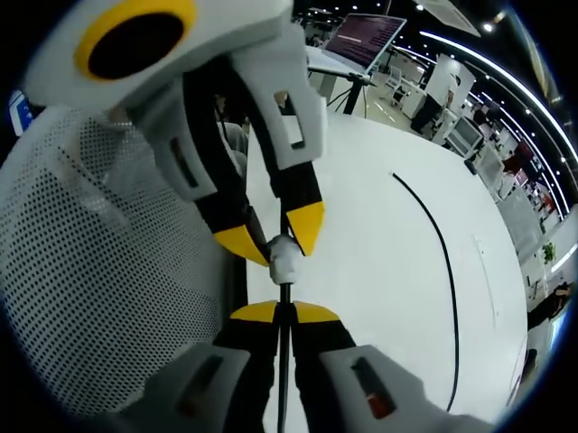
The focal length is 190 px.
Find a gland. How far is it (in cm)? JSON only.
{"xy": [284, 253], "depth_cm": 11.3}
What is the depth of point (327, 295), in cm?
21.6
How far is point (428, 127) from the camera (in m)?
2.729
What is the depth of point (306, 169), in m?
0.086
